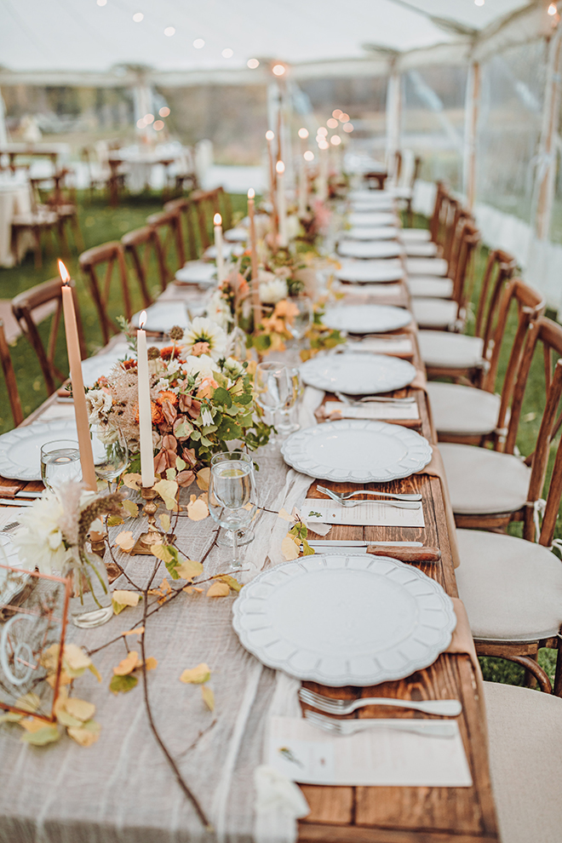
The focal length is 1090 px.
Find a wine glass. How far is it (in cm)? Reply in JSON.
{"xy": [232, 499], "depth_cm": 153.6}
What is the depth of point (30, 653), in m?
1.311
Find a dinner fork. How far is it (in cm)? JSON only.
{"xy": [379, 700], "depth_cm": 128.1}
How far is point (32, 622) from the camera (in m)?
1.309
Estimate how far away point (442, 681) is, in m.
1.318
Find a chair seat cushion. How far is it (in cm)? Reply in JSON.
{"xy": [484, 479], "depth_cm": 236.8}
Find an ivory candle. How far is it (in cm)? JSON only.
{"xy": [77, 381], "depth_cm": 139.9}
